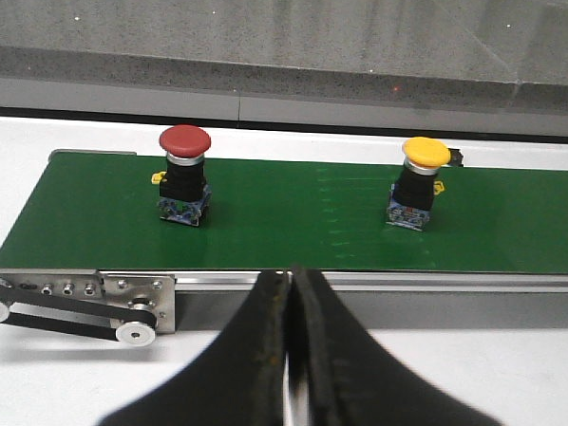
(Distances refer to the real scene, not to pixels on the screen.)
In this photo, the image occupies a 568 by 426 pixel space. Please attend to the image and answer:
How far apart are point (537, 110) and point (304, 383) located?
0.679 m

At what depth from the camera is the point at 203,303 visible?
41.3 centimetres

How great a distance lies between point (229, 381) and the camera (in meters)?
0.068

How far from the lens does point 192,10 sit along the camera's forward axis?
0.723m

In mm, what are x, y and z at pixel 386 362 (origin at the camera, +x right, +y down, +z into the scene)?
(16, 24, 75)

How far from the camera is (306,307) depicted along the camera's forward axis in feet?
0.317

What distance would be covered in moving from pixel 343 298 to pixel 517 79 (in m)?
0.411

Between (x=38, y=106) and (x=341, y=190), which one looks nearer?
(x=341, y=190)

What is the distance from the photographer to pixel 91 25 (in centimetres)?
63.0

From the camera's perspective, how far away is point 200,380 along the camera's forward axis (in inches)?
2.71

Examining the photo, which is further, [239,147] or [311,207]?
[239,147]

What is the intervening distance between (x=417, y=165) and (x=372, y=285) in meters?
0.101

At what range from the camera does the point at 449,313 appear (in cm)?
42.8

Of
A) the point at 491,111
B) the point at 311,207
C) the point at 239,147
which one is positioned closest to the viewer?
the point at 311,207

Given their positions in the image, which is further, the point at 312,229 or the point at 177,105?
the point at 177,105

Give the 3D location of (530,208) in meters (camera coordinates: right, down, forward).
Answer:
(0.233, -0.005, 0.441)

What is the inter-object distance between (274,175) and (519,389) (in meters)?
0.274

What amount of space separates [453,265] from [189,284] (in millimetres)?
209

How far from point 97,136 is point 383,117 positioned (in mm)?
382

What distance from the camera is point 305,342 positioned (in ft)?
0.302

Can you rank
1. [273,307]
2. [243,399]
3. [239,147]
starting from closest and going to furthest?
1. [243,399]
2. [273,307]
3. [239,147]

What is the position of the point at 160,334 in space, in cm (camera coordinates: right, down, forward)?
(-10.0, 9.8, 38.5)

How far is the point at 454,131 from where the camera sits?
66.8 cm
